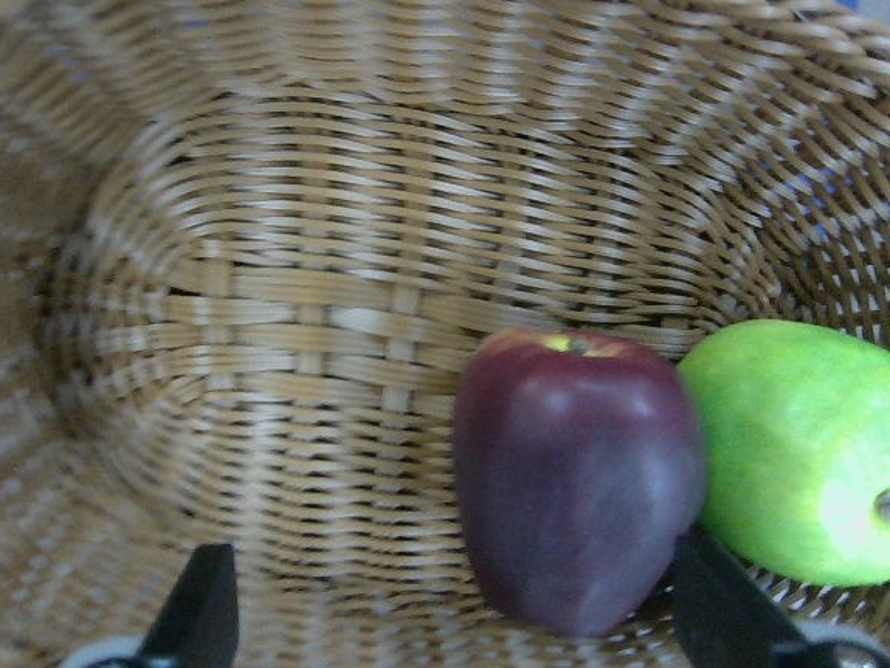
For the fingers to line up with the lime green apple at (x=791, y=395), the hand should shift 102 millimeters right.
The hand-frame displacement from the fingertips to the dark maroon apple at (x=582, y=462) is 36 millimeters right, 11 millimeters up and 29 millimeters forward.
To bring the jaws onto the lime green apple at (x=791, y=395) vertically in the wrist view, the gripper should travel 24 millimeters up.
